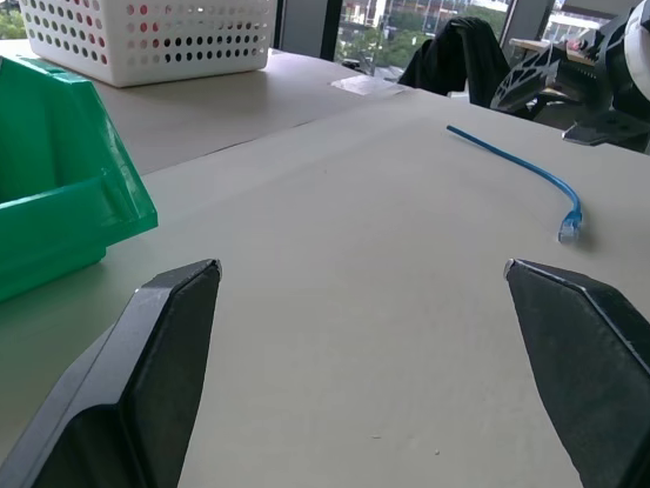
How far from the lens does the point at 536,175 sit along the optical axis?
16.18 inches

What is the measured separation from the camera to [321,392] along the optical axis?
173mm

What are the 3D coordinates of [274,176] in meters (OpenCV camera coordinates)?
(-0.035, -0.047, 0.329)

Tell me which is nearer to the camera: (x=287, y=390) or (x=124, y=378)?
(x=124, y=378)

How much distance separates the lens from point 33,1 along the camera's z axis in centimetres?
46.3

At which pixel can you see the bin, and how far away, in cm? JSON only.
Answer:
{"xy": [33, 180], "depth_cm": 22.5}

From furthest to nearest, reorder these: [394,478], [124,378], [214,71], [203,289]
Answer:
[214,71], [394,478], [203,289], [124,378]

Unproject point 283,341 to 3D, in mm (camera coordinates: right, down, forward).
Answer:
(-17, 40, 192)

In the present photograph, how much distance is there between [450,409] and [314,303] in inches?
2.97

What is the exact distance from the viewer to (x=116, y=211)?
0.625ft

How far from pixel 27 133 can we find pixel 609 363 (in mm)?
243

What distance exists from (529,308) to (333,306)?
0.127m

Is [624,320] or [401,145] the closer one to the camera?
[624,320]

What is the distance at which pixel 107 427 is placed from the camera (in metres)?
0.060

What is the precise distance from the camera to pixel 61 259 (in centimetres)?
18.7

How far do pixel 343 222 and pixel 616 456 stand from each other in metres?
0.225

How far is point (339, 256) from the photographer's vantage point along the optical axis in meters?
0.252

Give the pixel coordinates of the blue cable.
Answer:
(533, 172)

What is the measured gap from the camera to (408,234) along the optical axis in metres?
0.285
